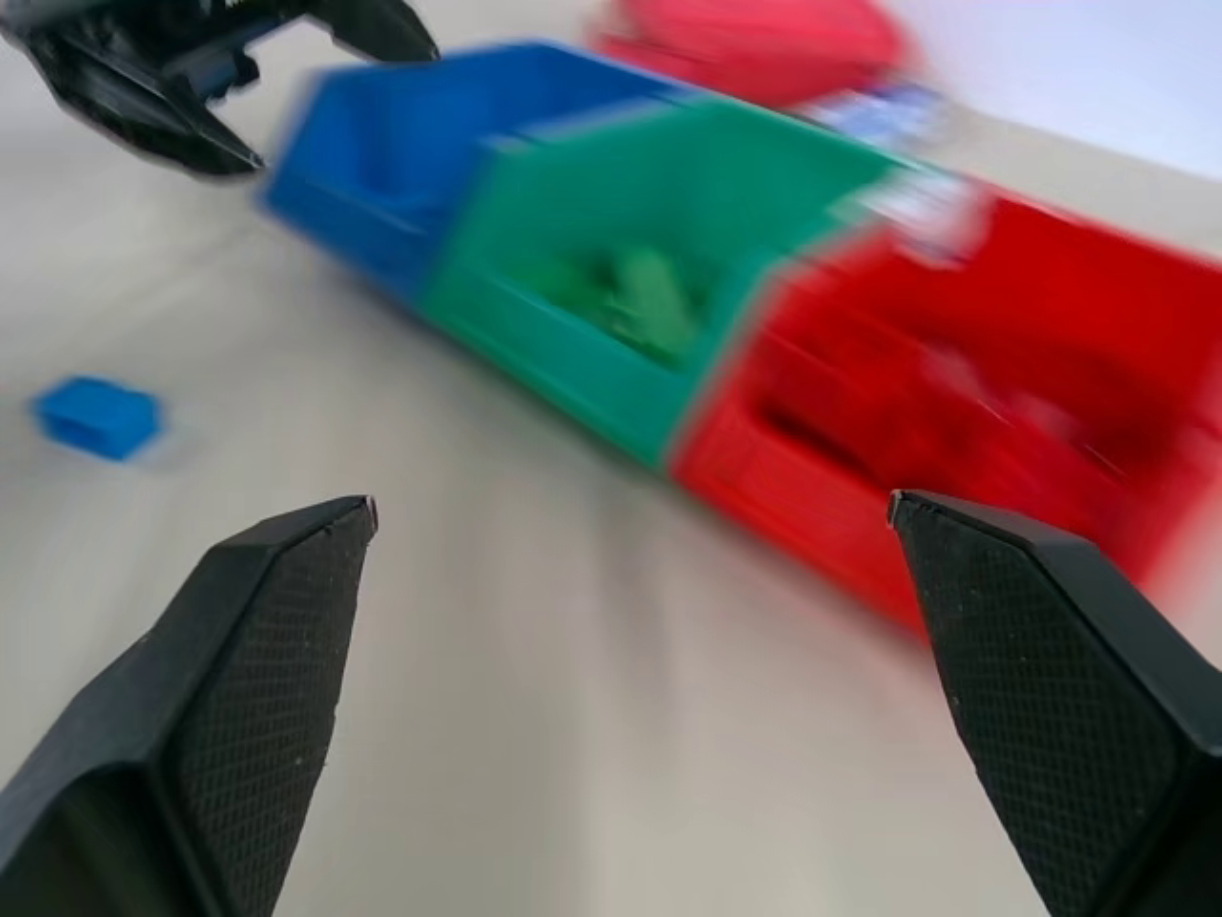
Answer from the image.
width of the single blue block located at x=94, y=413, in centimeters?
~2.6cm

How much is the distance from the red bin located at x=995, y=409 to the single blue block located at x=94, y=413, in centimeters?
~28.6cm

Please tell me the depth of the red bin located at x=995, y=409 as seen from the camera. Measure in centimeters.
~22.1cm

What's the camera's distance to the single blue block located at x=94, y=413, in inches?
~9.8in

